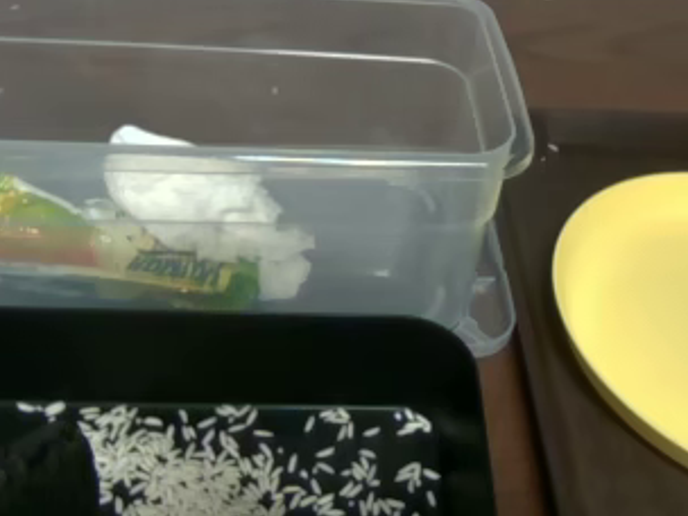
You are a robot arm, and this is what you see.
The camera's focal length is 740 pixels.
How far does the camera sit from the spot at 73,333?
Depth: 26.2 cm.
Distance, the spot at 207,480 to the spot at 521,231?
They're about 18.6 cm apart.
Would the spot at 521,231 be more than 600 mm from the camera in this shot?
No.
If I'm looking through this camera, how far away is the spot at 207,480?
About 25.7 cm.
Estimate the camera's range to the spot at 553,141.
The spot at 553,141 sits about 41.0 cm away.
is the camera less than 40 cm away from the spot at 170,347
Yes.
